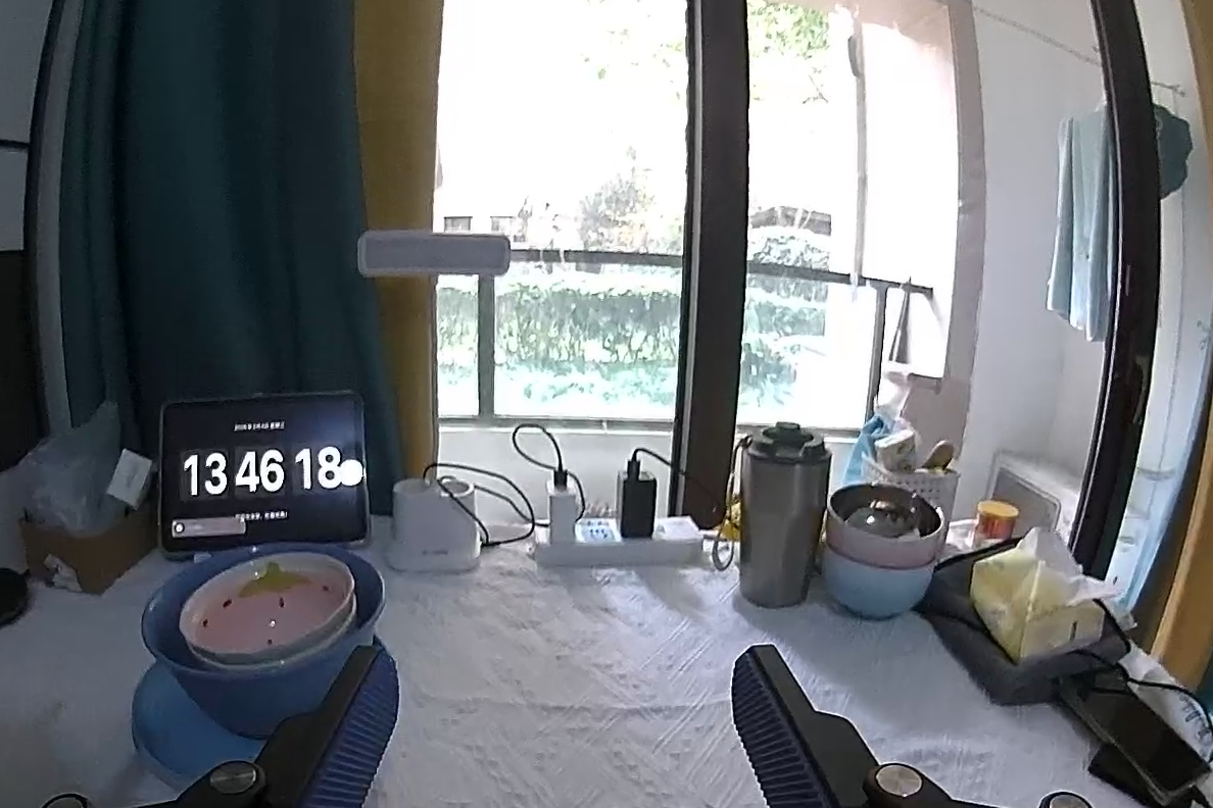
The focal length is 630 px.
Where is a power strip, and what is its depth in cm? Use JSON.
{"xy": [677, 541], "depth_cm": 68.1}
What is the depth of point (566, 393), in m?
2.279
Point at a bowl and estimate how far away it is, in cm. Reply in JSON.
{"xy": [899, 554], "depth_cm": 50.1}
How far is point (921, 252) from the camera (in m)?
2.049
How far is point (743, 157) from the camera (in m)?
0.696
